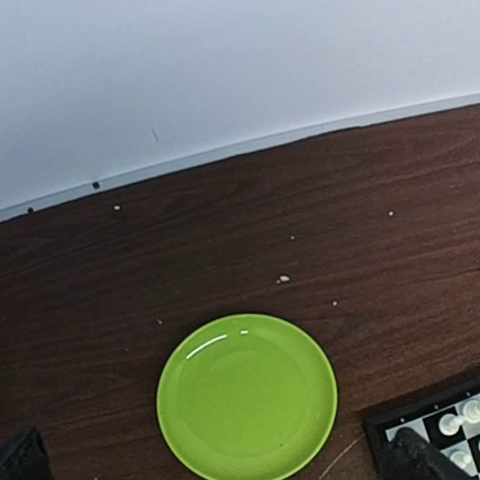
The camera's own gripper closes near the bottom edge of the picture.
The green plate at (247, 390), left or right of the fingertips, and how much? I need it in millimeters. 27 mm to the right
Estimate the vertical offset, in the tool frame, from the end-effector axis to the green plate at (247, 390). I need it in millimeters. 182 mm down
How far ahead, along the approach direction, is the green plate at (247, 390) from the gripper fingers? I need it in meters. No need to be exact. 0.20 m
